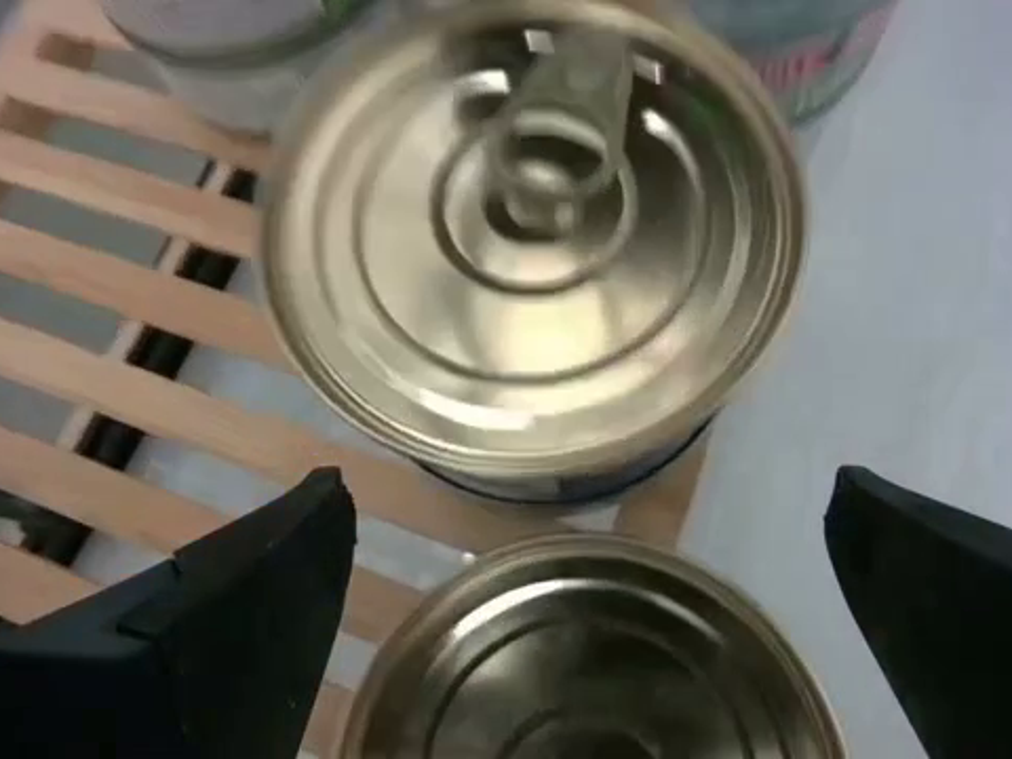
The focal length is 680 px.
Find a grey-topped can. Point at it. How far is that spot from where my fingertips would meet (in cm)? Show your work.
Where the fingertips would meet: at (590, 504), depth ≈ 11.0 cm
Grey-topped can: at (528, 338), depth ≈ 10.7 cm
Forward = object depth − fingertip depth = 10.7 − 11.0 = -0.3 cm
Right of the fingertips ≈ -1.0 cm
Down from the fingertips ≈ -2.6 cm
Total distance = √(forward² + right² + down²) = √((-0.3)² + (-1.0)² + (-2.6)²) = 2.8 cm
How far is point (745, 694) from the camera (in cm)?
11.5
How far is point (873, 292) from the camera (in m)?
0.359
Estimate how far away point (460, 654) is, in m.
0.120
